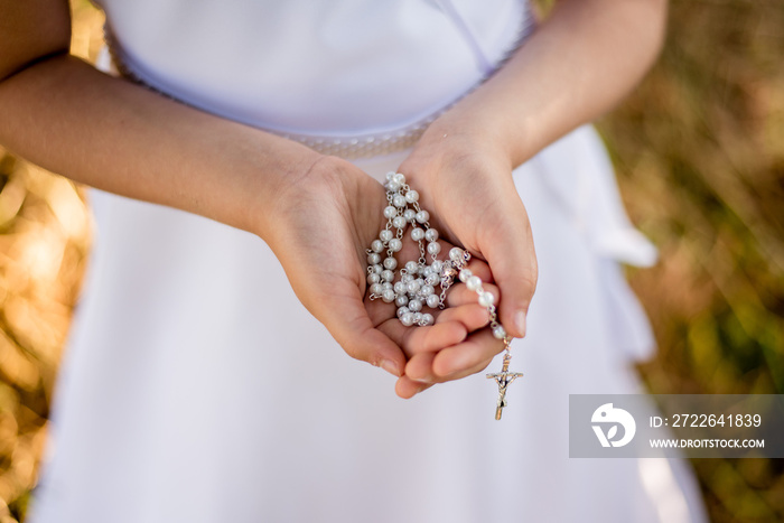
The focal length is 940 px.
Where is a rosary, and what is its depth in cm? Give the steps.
Location: (426, 273)
Opposite edges: (385, 184), (504, 405)
Apparent size = √((504 − 385)² + (405 − 184)²) = 251 px
Real size ≈ 12.1 cm
Depth = focal length × real size / apparent size = 940 × 12.1 / 251 = 45.3 cm
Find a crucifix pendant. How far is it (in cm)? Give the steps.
Location: (503, 382)
Opposite edges: (497, 419), (507, 346)
Apparent size = √((507 − 497)² + (419 − 346)²) = 74 px
Real size ≈ 3.4 cm
Depth = focal length × real size / apparent size = 940 × 3.4 / 74 = 43.2 cm
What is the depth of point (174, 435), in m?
0.51
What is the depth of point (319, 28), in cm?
44.7
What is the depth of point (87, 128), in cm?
44.4
